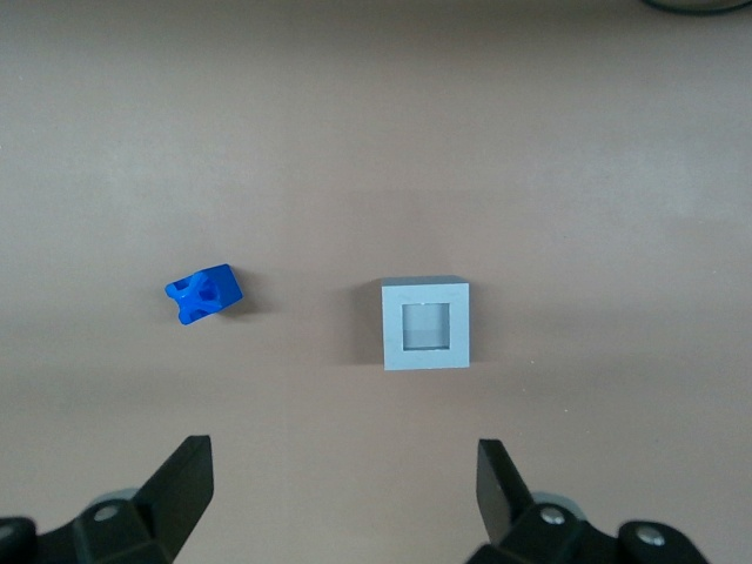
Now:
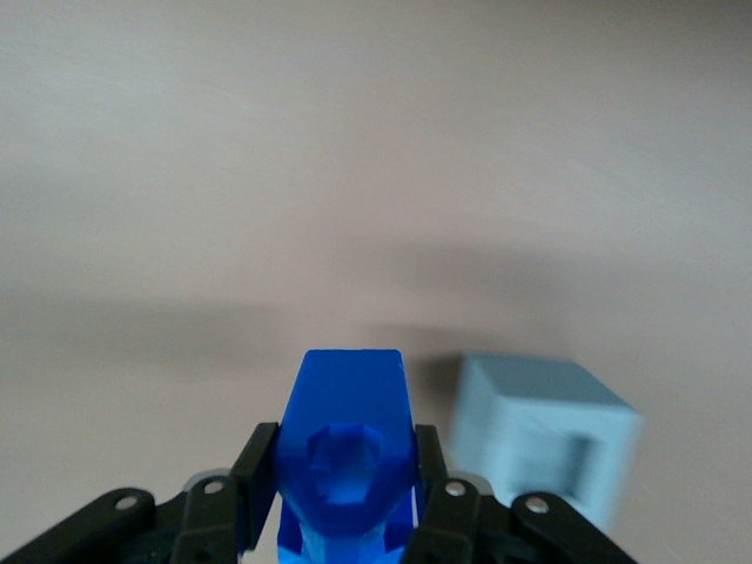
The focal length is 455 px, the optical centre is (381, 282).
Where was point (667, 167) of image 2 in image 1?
[485, 137]
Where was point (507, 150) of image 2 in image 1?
[377, 145]
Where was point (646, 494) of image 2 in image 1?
[536, 367]
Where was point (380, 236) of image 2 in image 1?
[310, 211]
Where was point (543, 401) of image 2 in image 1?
[410, 285]
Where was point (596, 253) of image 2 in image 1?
[452, 199]
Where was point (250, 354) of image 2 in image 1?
[243, 298]
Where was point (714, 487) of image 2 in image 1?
[587, 355]
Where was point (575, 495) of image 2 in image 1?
[448, 346]
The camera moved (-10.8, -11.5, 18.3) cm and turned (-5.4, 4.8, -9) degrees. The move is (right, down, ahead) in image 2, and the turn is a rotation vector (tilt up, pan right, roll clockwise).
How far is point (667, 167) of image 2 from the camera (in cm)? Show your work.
Same point in image 1: (485, 137)
Lens distortion: small
Corrected for the turn = (485, 137) rotated by (5.4, -4.8, 9) degrees = (473, 107)
Disparity in x = 473 - 667 = -194 px
Pixels from centre = 473 - 381 = 92 px
Depth = (focal length · move right - pixels from centre · move ahead) / disparity = (455 · (-10.8) - 92 · 18.3) / (-194) = (-4914 - 1683.6) / (-194) = -6597.6 / (-194) = 34.0 cm
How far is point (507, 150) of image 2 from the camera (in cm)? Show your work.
Same point in image 1: (377, 145)
Lens distortion: small
Corrected for the turn = (377, 145) rotated by (5.4, -4.8, 9) degrees = (364, 95)
Disparity in x = 364 - 507 = -143 px
Pixels from centre = 364 - 381 = -17 px
Depth = (focal length · move right - pixels from centre · move ahead) / disparity = (455 · (-10.8) - (-17) · 18.3) / (-143) = (-4914 - (-311.1)) / (-143) = -4602.9 / (-143) = 32.2 cm
